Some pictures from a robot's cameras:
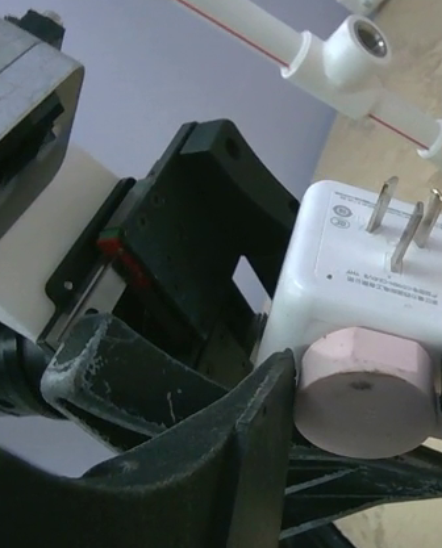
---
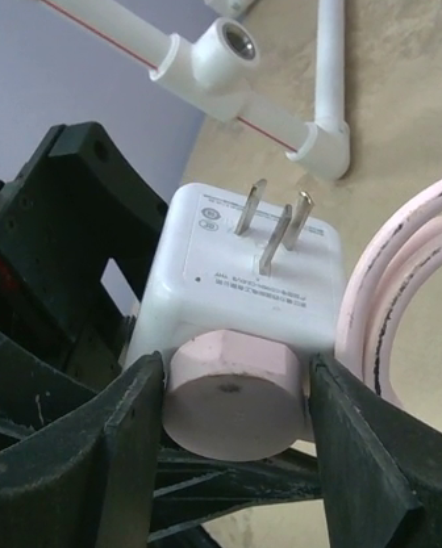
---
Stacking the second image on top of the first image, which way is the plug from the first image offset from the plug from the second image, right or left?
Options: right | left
right
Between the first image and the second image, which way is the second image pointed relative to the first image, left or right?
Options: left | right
right
